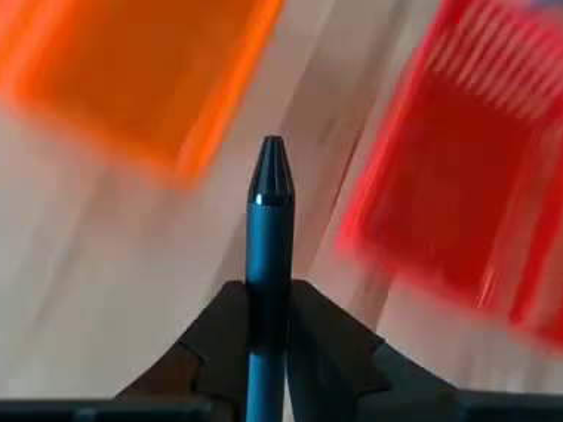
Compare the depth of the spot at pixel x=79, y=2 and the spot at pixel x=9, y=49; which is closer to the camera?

the spot at pixel x=9, y=49

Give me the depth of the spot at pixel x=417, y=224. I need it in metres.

approximately 0.274m

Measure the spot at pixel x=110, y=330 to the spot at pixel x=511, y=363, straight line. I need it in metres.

approximately 0.214m

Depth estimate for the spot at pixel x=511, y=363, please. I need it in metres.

approximately 0.273m

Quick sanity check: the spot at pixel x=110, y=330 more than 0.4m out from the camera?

no

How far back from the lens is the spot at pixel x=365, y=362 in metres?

approximately 0.069m

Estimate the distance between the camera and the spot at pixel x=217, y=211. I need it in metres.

approximately 0.246m

